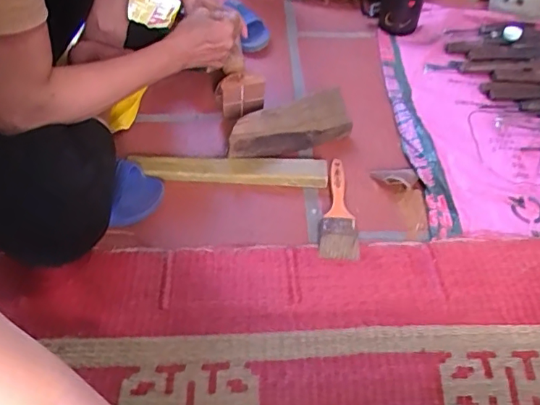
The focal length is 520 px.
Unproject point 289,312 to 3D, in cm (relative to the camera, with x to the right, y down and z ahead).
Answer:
(2.3, 12.7, 59.7)

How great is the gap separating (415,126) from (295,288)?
32.1cm

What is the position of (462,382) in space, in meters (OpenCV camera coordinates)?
(0.199, 0.187, 0.536)

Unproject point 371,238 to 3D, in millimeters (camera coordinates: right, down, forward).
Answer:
(133, 47, 674)

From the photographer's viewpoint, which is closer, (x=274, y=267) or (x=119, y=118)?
(x=274, y=267)

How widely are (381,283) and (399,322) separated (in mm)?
51

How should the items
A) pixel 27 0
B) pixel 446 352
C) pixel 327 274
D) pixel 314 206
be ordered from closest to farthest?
pixel 27 0 < pixel 446 352 < pixel 327 274 < pixel 314 206

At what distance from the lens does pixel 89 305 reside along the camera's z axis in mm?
581

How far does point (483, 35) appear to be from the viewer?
944mm

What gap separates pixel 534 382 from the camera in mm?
532

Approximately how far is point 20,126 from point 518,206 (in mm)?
624

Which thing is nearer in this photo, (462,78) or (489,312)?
(489,312)

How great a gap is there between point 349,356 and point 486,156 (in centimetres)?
37.5

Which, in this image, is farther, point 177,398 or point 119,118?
point 119,118

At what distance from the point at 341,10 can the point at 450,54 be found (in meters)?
0.215

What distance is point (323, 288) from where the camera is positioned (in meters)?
0.615

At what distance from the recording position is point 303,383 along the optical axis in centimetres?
53.6

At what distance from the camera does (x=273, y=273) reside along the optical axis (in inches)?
24.73

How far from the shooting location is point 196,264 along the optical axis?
0.630m

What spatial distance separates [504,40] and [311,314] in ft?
2.114

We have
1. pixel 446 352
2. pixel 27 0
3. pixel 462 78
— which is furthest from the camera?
pixel 462 78

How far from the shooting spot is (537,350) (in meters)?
0.556

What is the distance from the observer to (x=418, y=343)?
1.864 ft
